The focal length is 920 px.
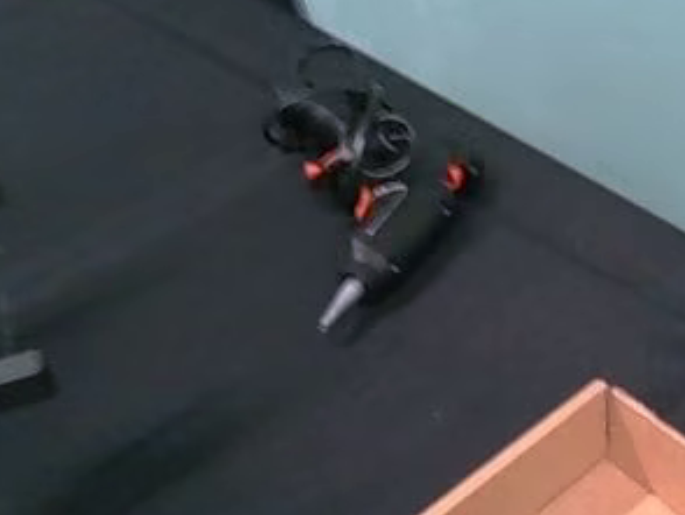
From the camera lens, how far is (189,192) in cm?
49.5

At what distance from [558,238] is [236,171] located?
177 millimetres

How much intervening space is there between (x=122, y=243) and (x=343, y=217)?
109 millimetres

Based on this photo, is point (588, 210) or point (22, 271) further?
point (22, 271)

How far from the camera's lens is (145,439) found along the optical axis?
37.7 centimetres

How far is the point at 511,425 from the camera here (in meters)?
0.35

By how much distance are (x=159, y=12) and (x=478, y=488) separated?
1.503ft

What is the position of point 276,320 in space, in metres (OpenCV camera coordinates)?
(-0.028, 0.029, 0.414)

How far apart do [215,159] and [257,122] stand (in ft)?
0.12

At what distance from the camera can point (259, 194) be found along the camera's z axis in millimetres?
483

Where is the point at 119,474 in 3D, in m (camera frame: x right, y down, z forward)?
(-0.086, 0.085, 0.366)

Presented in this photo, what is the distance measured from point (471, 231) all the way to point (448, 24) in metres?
0.58

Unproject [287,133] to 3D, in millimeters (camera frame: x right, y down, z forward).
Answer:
(-25, -59, 464)

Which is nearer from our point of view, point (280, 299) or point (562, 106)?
point (280, 299)

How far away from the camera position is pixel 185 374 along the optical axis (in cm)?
40.0

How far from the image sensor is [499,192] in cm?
45.2

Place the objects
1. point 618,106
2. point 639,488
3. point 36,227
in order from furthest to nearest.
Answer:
point 618,106 → point 36,227 → point 639,488

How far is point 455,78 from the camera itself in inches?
39.72

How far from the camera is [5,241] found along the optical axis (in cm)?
49.0

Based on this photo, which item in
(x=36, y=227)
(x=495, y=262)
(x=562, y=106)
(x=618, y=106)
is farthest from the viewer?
(x=562, y=106)

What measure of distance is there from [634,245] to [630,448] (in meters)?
0.13

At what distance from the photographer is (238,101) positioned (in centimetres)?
55.2
